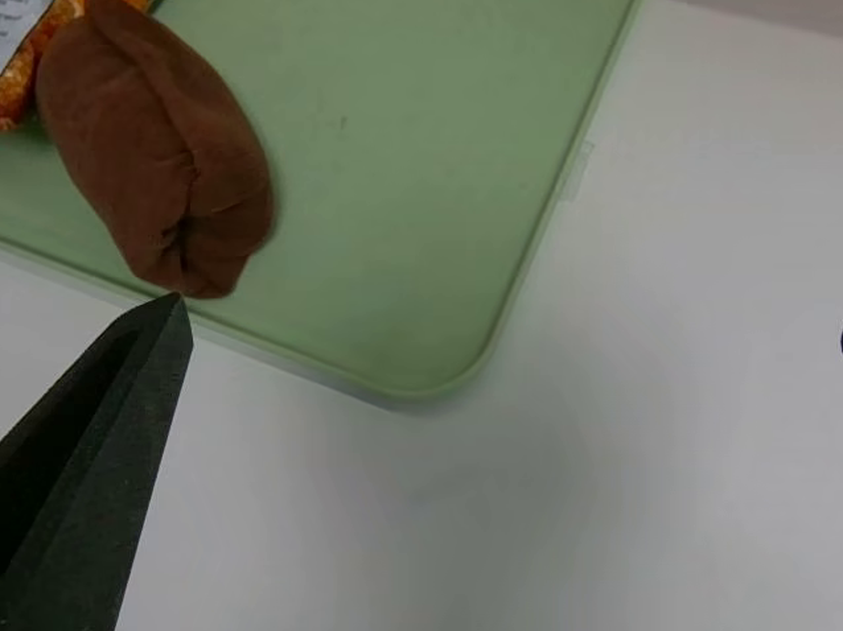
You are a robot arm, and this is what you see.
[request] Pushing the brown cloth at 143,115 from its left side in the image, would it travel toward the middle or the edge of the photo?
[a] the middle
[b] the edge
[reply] [a] the middle
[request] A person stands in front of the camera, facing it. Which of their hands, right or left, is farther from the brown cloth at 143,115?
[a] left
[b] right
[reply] [a] left
